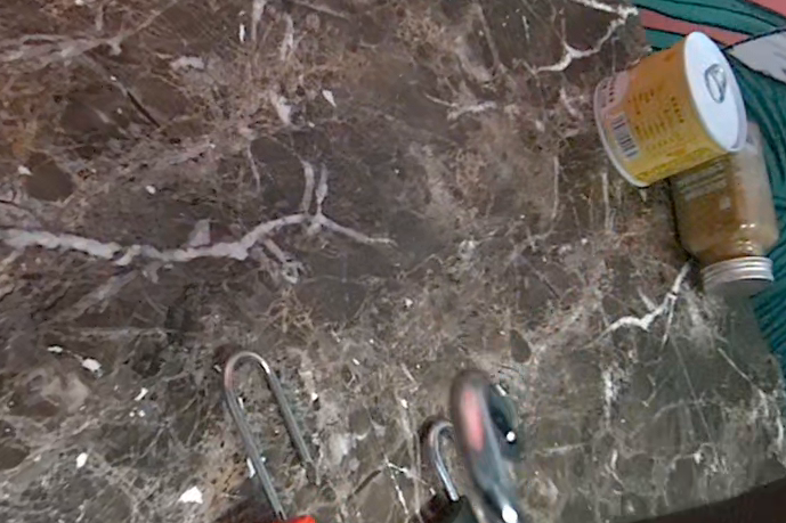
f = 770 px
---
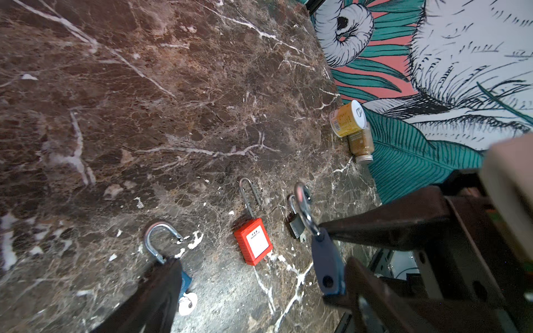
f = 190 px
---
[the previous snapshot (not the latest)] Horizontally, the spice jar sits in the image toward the right.
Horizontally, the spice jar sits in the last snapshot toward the right.
